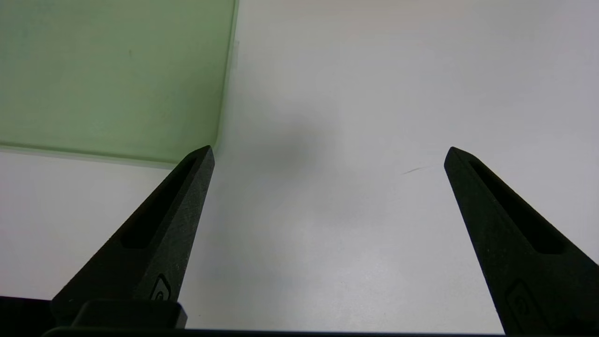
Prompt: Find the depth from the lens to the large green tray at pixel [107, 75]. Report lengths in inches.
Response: Maybe 12 in.

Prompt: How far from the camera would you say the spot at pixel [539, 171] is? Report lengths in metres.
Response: About 0.32 m.

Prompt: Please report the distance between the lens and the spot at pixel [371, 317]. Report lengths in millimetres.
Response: The camera is 302 mm from the spot at pixel [371, 317].

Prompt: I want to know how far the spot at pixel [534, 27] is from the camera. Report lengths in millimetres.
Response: The depth is 335 mm.

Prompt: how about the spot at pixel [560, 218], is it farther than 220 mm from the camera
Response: Yes.

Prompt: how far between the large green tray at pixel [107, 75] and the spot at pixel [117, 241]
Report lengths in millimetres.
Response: About 311 mm.

